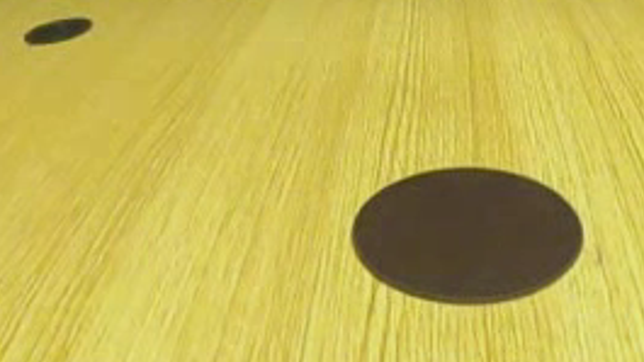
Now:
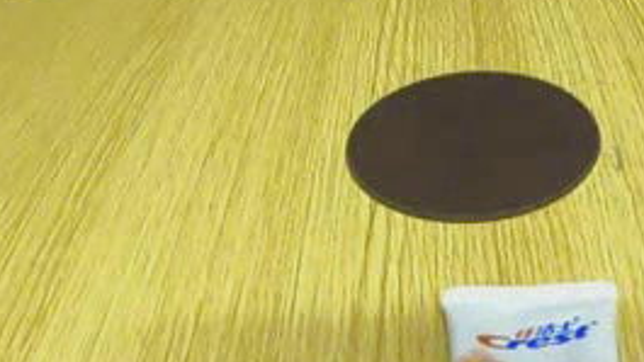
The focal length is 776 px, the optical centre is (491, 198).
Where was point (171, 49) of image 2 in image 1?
[190, 120]
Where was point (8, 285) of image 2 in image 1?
[31, 326]
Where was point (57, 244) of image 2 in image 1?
[79, 293]
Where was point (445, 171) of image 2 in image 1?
[441, 256]
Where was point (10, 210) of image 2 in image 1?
[34, 257]
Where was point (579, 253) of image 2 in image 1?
[559, 338]
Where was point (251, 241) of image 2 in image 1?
[262, 307]
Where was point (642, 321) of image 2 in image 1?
out of view
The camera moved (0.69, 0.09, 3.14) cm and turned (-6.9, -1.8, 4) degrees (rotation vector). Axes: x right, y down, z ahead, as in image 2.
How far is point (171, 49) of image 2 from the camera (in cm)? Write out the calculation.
Same point in image 1: (190, 120)
Lens distortion: too large to triangulate
Depth by eye: about 37.8 cm
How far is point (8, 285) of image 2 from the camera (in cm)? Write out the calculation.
Same point in image 1: (31, 326)
Lens distortion: too large to triangulate
Depth by eye: about 24.0 cm
